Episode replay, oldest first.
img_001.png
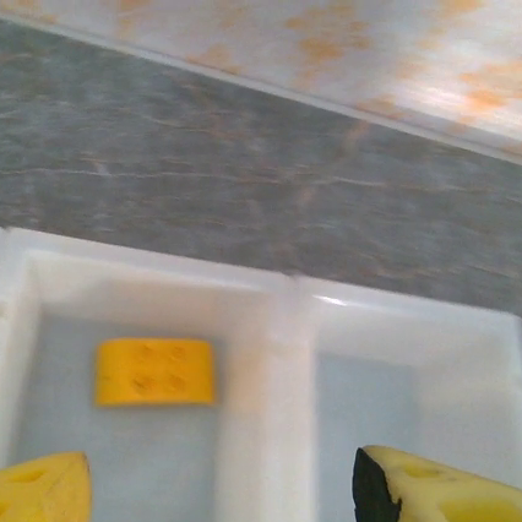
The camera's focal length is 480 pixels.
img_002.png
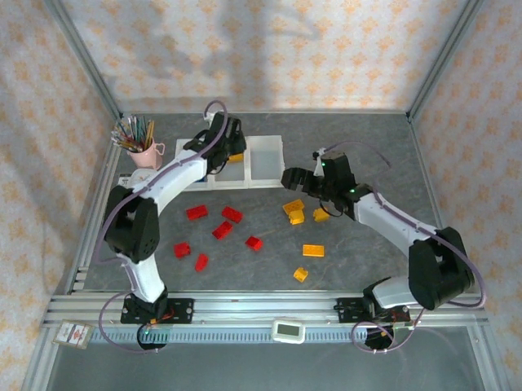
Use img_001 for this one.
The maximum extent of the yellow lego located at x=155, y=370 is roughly 6.1 cm.
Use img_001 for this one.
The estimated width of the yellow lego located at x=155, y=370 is 3.3 cm.
